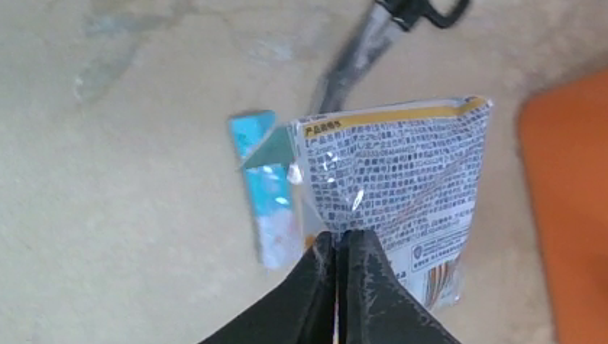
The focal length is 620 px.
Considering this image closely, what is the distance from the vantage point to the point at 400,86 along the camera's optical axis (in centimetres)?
32.4

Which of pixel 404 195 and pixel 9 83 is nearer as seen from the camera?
pixel 404 195

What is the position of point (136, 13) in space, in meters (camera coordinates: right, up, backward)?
(-0.071, 0.069, -0.275)

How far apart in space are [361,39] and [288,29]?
0.038 meters

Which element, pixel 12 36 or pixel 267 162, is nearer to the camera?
pixel 12 36

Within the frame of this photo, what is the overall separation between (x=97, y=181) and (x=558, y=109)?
231mm

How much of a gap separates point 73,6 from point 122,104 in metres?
0.045

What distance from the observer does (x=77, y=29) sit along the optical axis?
0.268m

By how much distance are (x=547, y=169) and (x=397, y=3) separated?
0.125m

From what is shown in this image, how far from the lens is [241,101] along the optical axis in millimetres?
296

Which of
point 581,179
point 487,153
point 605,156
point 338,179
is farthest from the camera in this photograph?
point 487,153

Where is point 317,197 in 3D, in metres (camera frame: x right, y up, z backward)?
(0.004, -0.006, -0.147)

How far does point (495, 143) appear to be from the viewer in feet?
1.154

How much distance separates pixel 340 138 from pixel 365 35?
17.6cm

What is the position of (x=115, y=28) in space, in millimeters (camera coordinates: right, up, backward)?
(-79, 62, -273)

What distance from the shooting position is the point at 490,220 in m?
0.359

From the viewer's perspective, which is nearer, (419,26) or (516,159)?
(419,26)

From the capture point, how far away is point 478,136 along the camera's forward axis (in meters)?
0.165

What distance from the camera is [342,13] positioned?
30.7 cm

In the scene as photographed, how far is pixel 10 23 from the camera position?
10.23 inches

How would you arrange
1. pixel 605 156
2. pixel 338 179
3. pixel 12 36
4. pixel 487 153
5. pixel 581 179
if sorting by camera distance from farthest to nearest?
pixel 487 153 > pixel 581 179 > pixel 605 156 > pixel 12 36 > pixel 338 179

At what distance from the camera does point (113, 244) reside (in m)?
0.288
